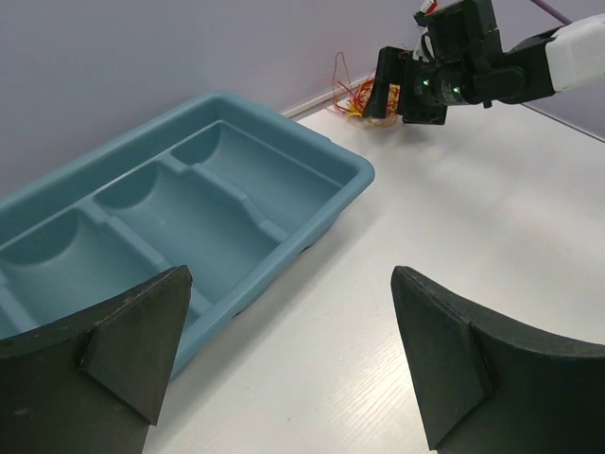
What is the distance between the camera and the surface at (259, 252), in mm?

440

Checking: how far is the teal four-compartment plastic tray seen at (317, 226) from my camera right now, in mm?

389

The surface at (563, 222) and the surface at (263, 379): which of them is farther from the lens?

surface at (563, 222)

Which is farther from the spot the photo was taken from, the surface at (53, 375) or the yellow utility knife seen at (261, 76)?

not found

